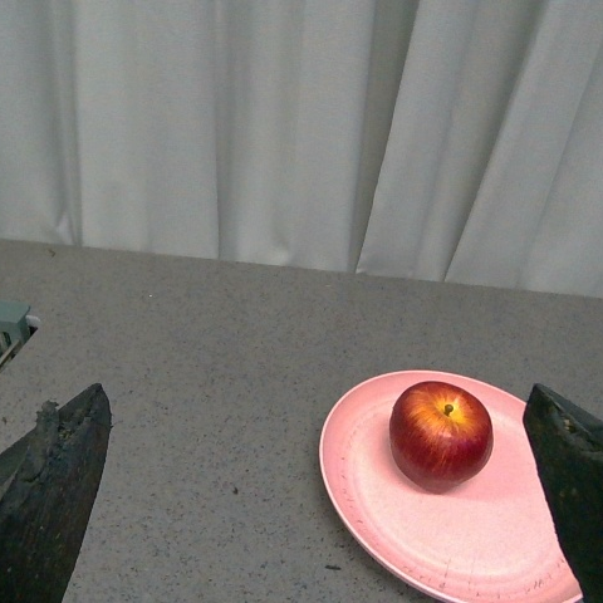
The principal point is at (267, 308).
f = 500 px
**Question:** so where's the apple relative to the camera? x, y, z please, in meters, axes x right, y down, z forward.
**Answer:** 0.131, 0.091, 0.376

